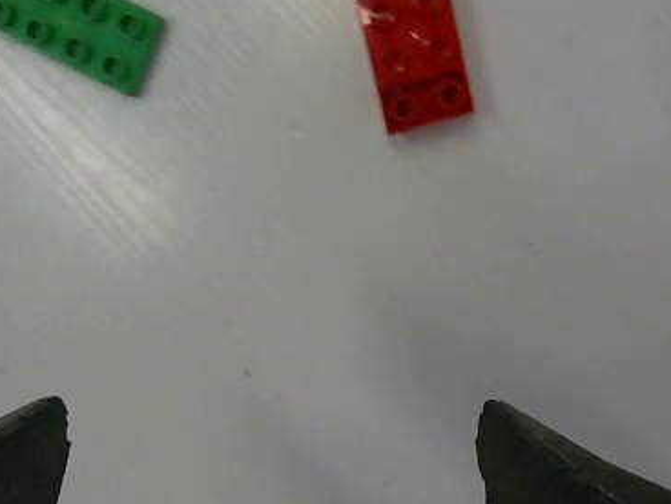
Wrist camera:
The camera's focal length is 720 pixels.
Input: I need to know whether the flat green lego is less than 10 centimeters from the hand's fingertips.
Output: No
